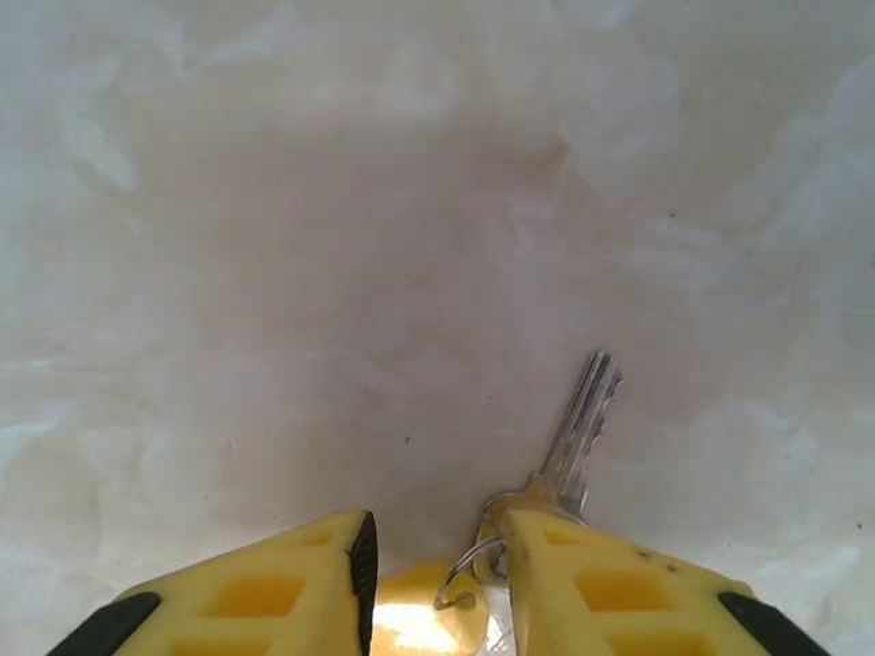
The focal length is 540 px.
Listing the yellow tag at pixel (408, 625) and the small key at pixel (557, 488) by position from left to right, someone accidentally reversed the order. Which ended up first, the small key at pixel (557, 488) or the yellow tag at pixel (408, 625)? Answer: the small key
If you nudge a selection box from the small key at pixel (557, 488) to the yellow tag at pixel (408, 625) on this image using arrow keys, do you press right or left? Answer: left
